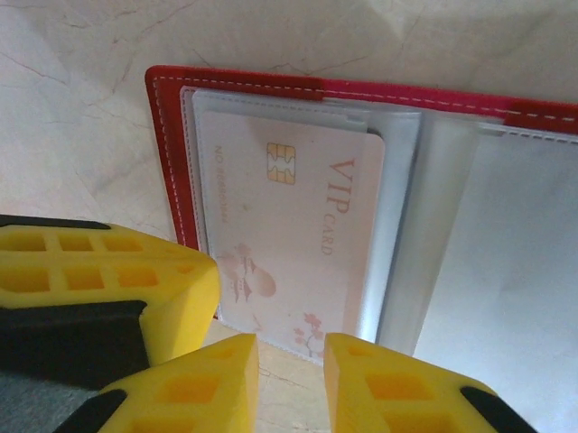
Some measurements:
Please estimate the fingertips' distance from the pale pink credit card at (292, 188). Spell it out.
forty-five millimetres
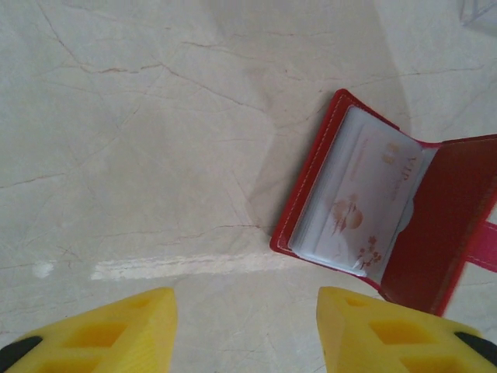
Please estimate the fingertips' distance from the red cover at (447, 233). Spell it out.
one hundred twenty millimetres
